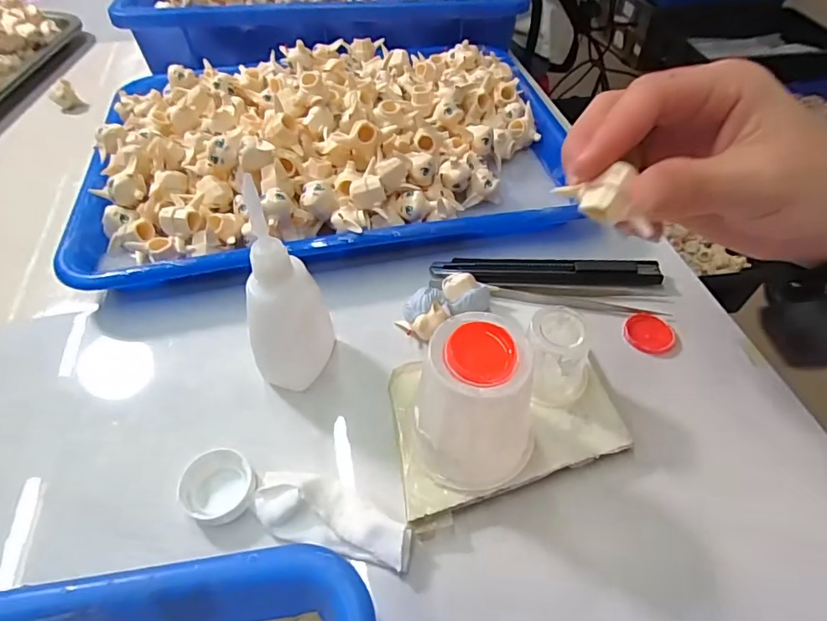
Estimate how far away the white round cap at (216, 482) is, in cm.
22.3
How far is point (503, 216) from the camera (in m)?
0.331
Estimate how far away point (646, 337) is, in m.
0.273
